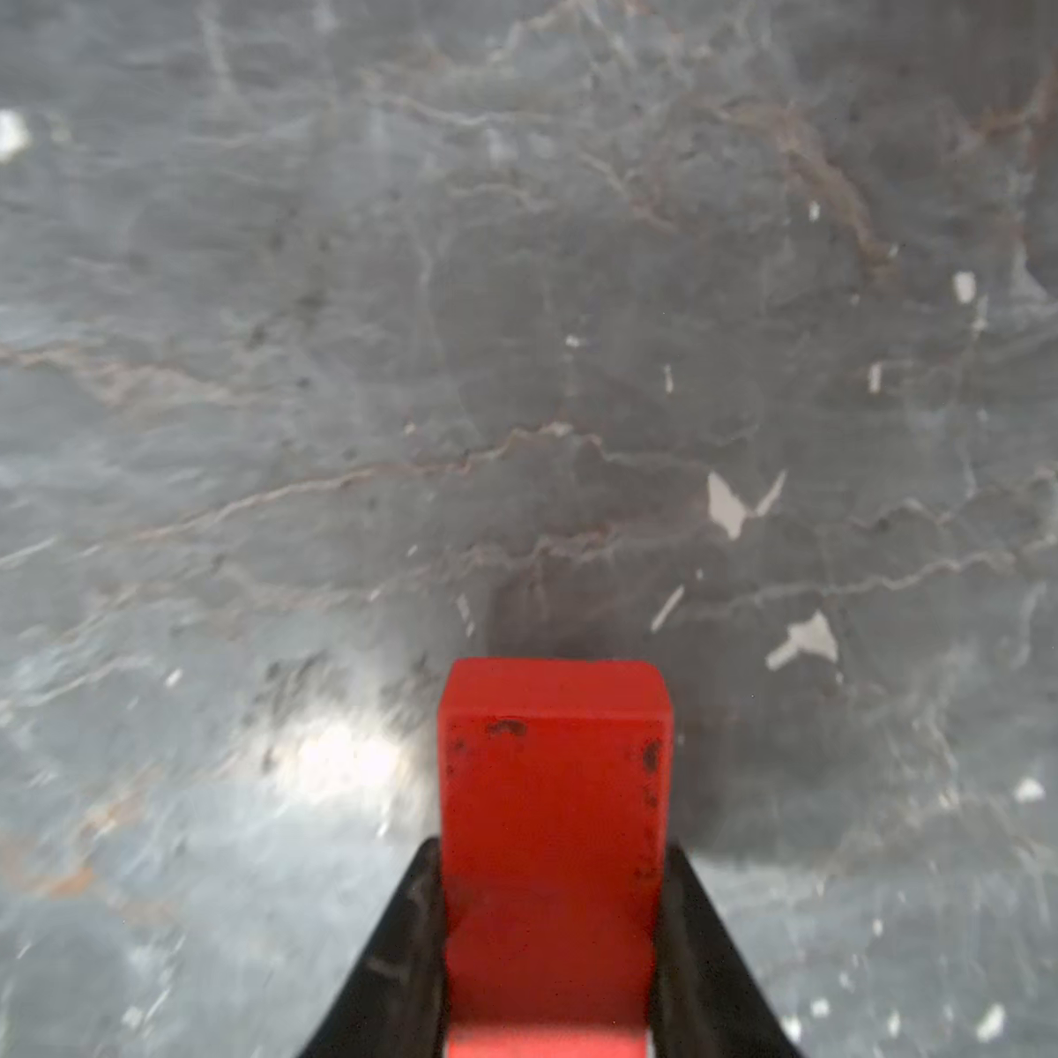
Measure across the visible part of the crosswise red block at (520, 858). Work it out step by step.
Physical span ≈ 3.0 cm
Opposite edges: (442, 858), (663, 858)
Span in pixels = 663 - 442 = 221 px
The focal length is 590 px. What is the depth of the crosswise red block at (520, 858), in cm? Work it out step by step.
Depth = focal length × physical span / span in pixels = 590 × 3.0 / 221 = 8.0 cm
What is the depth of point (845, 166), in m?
0.082
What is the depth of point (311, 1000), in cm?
11.4
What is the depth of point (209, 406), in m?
0.090
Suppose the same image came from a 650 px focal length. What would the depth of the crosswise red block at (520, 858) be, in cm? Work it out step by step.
Depth = focal length × physical span / span in pixels = 650 × 3.0 / 221 = 8.8 cm
